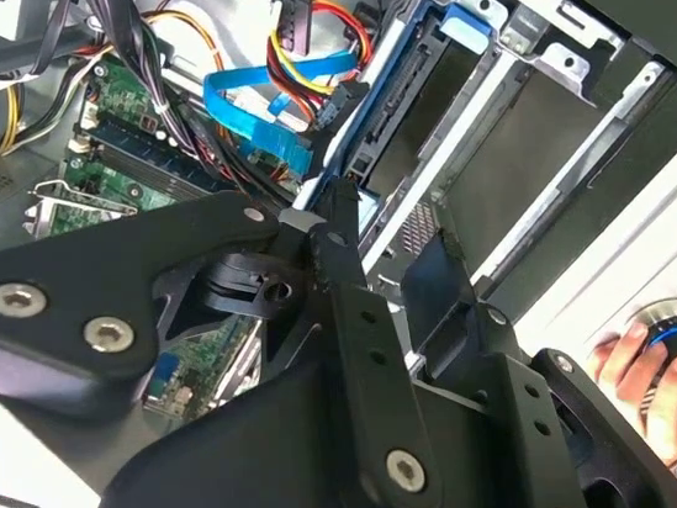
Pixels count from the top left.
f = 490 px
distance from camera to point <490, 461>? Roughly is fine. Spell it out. three inches
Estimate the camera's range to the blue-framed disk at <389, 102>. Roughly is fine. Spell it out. seven inches
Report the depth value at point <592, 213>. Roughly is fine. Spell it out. seven inches
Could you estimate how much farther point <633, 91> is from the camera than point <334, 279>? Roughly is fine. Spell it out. two inches
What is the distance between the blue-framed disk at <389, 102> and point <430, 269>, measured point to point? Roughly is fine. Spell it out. three inches
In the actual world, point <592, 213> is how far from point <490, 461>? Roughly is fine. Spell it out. five inches
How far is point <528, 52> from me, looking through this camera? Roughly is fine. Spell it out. seven inches
